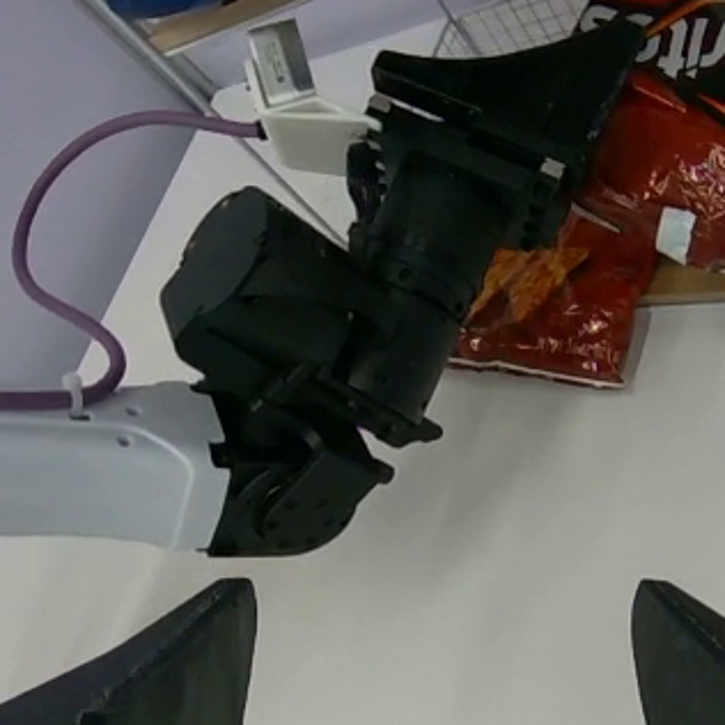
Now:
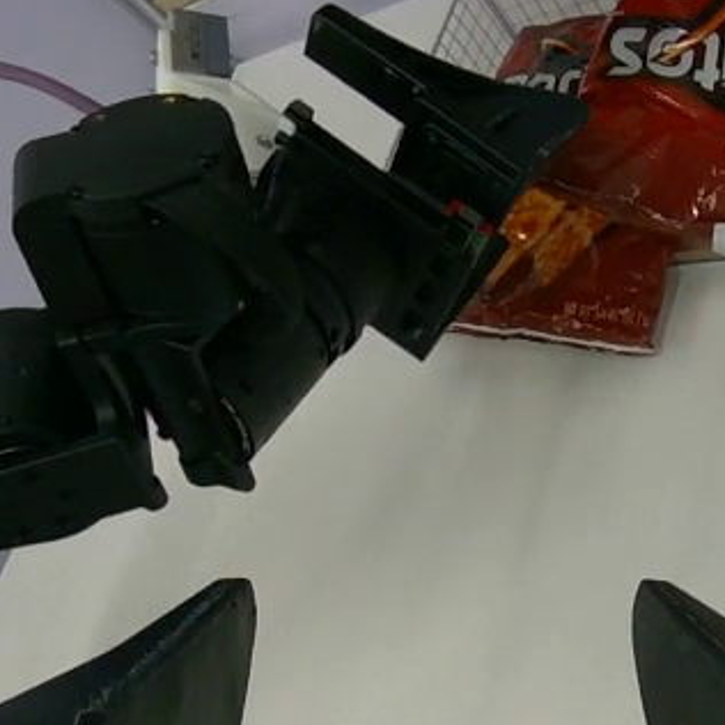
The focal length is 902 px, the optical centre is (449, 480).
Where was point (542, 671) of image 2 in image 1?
[514, 696]
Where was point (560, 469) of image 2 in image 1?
[534, 500]
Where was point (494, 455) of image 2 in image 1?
[470, 485]
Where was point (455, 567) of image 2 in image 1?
[430, 594]
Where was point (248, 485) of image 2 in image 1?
moved
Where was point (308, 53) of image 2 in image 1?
moved
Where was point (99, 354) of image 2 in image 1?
moved
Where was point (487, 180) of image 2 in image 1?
moved
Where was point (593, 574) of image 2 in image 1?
[565, 603]
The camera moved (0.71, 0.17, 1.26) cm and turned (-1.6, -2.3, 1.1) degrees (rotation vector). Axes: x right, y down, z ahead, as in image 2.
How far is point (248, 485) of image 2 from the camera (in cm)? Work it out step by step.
Match in image 1: it moved, so can't triangulate
Estimated depth ~ 33.8 cm
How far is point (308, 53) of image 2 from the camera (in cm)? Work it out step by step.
Match in image 1: it moved, so can't triangulate
Estimated depth ~ 33.4 cm
